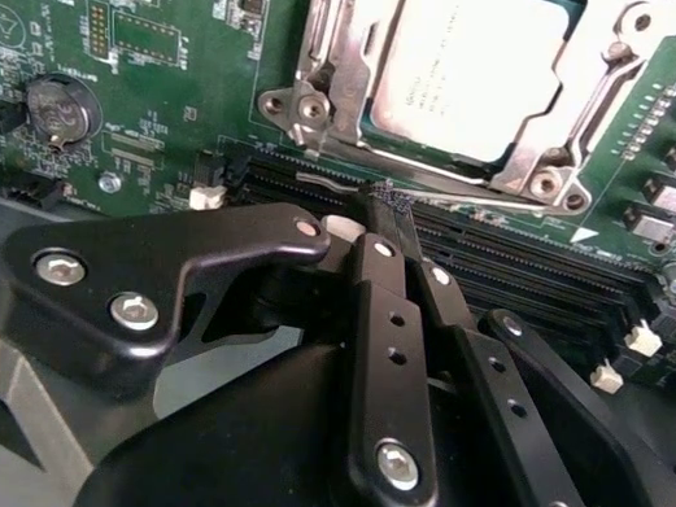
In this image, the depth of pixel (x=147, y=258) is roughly 82 mm.
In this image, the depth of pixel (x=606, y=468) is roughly 90 mm.
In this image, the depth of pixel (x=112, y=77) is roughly 156 mm.
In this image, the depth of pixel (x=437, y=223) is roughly 163 mm.
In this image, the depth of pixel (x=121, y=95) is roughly 159 mm.
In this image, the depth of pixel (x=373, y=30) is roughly 128 mm.
